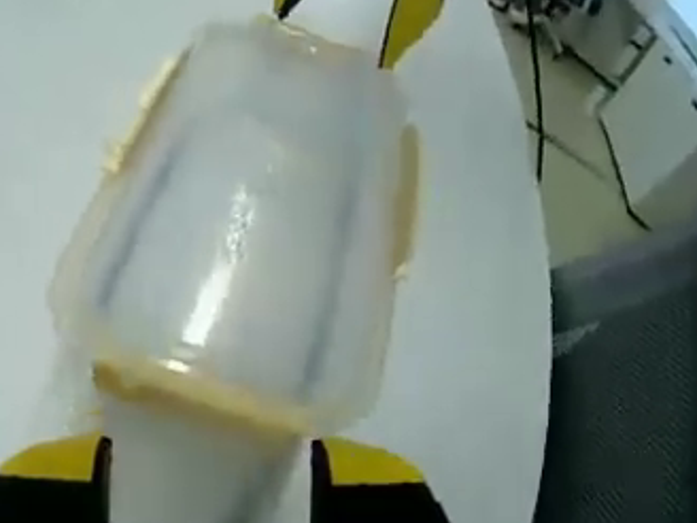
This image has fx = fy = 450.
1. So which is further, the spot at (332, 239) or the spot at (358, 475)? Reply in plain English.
The spot at (332, 239) sits farther back.
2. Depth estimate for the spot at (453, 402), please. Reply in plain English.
Around 0.235 meters.
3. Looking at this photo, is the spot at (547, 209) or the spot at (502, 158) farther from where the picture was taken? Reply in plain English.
That would be the spot at (547, 209).
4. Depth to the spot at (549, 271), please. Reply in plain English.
Approximately 0.330 meters.
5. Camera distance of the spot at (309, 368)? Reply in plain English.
I'd estimate 0.209 meters.
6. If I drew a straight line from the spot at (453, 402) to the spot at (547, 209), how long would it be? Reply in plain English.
About 1.900 meters.
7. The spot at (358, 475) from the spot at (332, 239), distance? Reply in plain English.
0.167 meters
